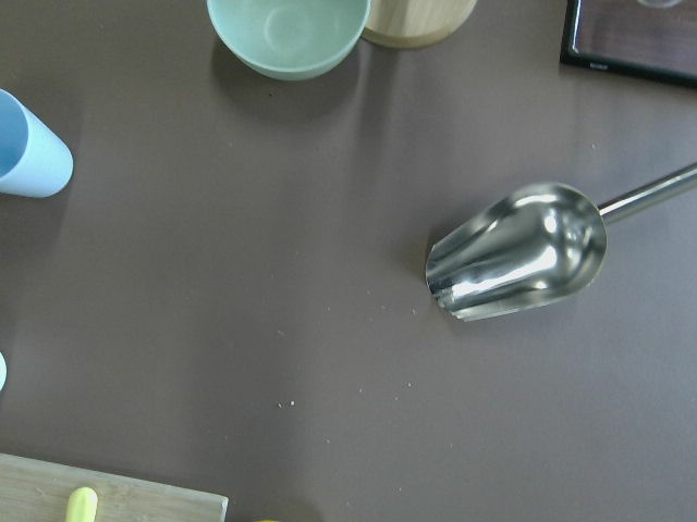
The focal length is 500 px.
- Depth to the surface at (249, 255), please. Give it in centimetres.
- 44.6 cm
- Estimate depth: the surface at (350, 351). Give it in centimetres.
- 43.9 cm
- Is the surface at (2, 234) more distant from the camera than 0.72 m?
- No
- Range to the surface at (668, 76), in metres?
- 0.466 m
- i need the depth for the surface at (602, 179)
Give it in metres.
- 0.462 m
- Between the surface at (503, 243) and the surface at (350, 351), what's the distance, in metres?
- 0.161 m
